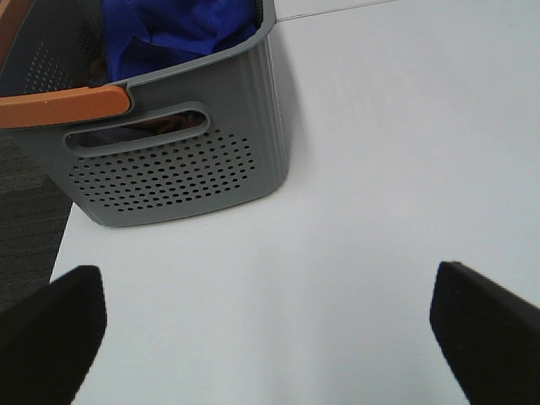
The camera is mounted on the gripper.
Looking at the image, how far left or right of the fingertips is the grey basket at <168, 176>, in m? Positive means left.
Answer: 0.092
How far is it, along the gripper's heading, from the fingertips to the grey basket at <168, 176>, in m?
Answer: 0.274
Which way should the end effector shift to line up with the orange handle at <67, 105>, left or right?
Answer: left
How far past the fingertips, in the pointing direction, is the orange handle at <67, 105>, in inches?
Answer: 8.2
